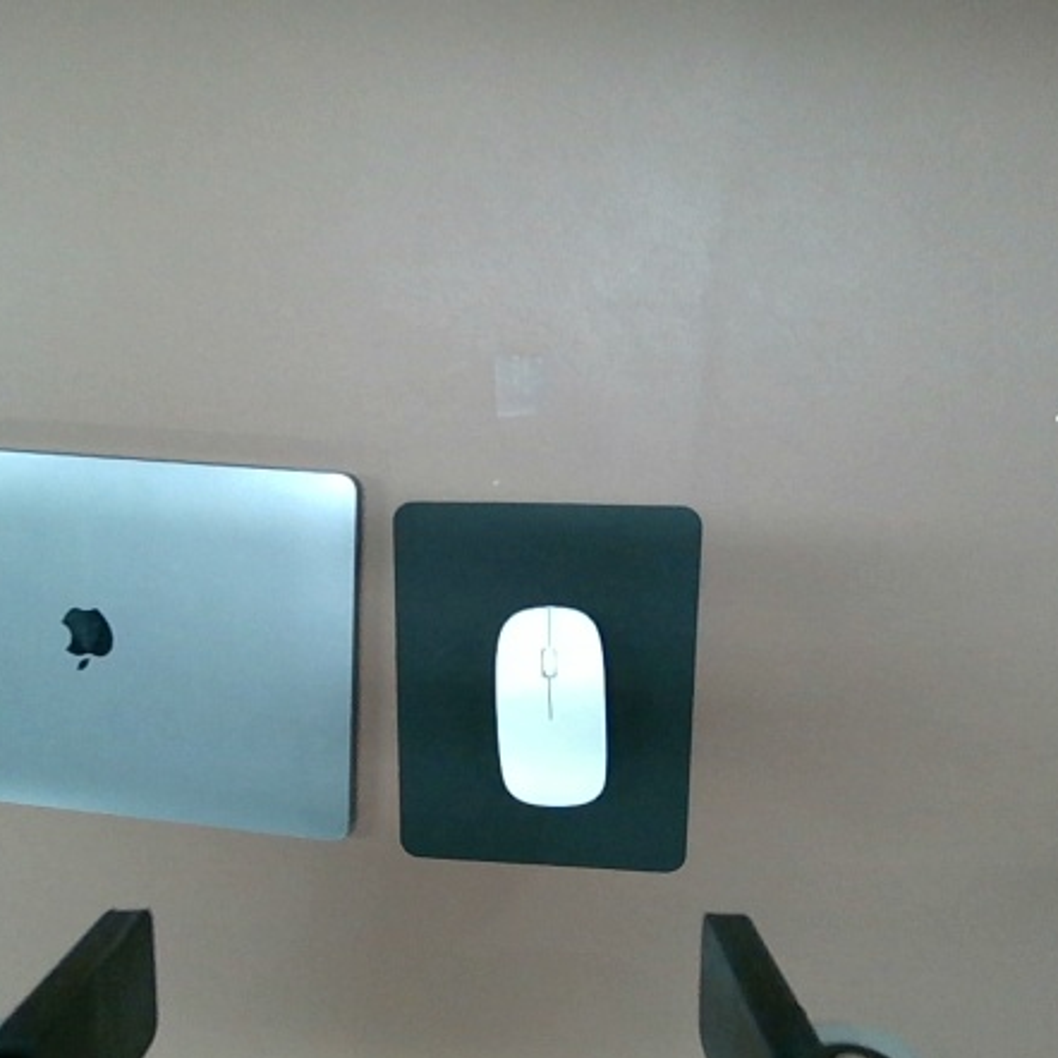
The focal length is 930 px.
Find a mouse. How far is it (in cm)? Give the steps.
Location: (554, 728)
Opposite edges: (550, 606), (550, 805)
Apparent size = 805 - 606 = 199 px
True size ≈ 11.1 cm
Depth = focal length · true size / apparent size = 930 · 11.1 / 199 = 51.9 cm
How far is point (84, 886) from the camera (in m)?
0.574
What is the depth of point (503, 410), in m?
0.483
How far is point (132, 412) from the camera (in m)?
0.506
